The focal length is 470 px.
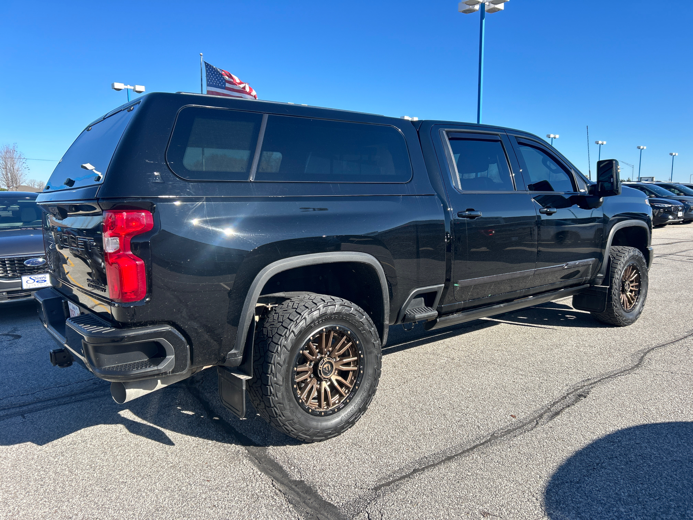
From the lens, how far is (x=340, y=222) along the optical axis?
2.91m

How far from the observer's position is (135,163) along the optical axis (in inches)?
93.4

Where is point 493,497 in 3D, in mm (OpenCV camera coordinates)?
(719, 1159, 2305)

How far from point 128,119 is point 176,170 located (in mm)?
441

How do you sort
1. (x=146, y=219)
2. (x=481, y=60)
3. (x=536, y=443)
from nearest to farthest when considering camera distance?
(x=146, y=219) → (x=536, y=443) → (x=481, y=60)

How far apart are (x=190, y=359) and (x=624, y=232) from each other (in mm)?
5155

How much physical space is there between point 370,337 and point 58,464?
192 cm

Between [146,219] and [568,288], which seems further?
[568,288]

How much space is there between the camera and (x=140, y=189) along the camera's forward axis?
2328 mm

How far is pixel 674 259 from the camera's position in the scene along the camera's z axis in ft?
34.1

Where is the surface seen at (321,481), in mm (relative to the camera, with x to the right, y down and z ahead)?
(-131, 1159, 2477)

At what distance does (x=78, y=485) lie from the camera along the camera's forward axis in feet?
8.06

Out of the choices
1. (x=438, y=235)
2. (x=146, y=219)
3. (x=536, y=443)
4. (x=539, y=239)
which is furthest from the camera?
(x=539, y=239)

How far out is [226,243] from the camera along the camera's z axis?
2.48 metres

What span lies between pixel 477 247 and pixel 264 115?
1906mm

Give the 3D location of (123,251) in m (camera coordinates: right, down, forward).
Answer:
(-1.08, -0.04, 2.28)

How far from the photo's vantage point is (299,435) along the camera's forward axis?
2.74m

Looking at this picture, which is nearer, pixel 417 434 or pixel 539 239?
pixel 417 434

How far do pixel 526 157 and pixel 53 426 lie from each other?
14.1 feet

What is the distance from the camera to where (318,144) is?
10.0 ft

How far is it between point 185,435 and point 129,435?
0.37 metres

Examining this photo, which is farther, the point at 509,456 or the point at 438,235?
the point at 438,235

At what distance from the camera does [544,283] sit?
445cm
